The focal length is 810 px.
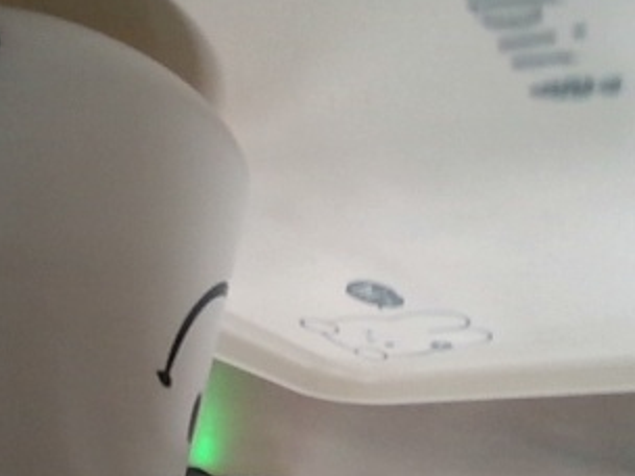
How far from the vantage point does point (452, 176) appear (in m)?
0.207

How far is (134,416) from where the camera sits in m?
0.124

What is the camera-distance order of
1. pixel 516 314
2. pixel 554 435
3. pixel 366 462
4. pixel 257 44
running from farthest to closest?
pixel 366 462, pixel 554 435, pixel 516 314, pixel 257 44

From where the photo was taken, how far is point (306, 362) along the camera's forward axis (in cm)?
37.5

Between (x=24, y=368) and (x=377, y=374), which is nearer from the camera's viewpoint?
(x=24, y=368)

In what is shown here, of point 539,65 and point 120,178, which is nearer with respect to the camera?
point 120,178

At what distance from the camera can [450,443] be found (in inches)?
20.67

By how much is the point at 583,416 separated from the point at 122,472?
35.4 cm

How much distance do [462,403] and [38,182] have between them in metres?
0.337

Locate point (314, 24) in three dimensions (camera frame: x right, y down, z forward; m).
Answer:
(-0.001, -0.040, 0.154)

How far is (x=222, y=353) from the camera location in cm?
34.1

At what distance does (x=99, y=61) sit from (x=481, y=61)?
0.245 feet

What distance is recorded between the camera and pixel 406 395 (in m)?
0.384

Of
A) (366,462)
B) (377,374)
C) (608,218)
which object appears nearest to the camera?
(608,218)

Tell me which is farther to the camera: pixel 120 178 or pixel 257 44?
pixel 257 44

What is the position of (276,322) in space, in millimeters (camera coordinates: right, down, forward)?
(-17, 34, 325)

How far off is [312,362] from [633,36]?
0.246 meters

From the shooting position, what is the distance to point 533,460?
1.849 ft

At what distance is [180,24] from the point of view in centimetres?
15.5

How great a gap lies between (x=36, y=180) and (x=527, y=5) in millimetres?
90

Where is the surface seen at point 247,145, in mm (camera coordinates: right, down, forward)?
(-17, -22, 197)

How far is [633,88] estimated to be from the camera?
0.170 metres
